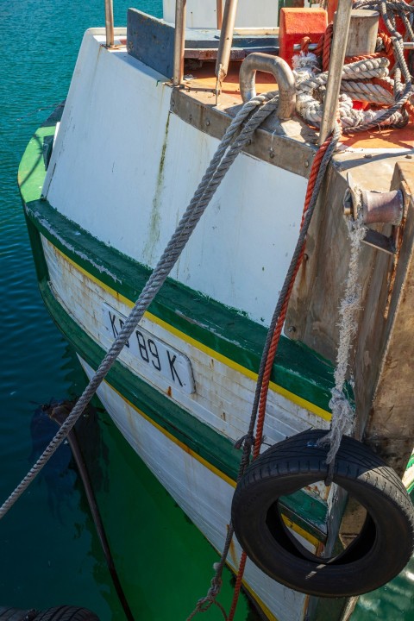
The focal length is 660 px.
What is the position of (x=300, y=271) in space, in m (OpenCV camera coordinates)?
(0.44, -0.19, 3.12)

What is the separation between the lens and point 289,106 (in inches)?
121

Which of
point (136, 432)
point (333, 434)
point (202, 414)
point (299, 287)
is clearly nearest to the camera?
point (333, 434)

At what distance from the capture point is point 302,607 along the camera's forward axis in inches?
152

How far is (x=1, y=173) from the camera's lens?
11.2 m

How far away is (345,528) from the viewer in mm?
2914

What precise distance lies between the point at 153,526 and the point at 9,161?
322 inches

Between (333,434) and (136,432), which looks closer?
(333,434)

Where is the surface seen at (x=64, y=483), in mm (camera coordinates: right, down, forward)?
(-1234, 1495, 5719)

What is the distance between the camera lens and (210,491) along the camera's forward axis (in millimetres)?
4102

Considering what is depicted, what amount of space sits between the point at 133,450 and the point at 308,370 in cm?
299

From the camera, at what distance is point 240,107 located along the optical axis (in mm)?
3408

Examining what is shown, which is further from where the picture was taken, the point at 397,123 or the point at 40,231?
the point at 40,231

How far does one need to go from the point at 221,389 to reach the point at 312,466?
41.5 inches

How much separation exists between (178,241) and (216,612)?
294cm

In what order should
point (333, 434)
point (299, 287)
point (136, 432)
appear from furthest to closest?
point (136, 432) → point (299, 287) → point (333, 434)

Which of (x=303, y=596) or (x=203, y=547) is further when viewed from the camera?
(x=203, y=547)

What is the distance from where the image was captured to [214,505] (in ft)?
13.7

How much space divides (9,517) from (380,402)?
3853 mm

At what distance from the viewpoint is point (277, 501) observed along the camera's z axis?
291 cm

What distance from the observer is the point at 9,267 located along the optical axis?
8.68 m

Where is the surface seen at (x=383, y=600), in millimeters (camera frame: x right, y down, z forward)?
(1346, 2215, 5051)

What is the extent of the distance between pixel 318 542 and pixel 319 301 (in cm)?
123
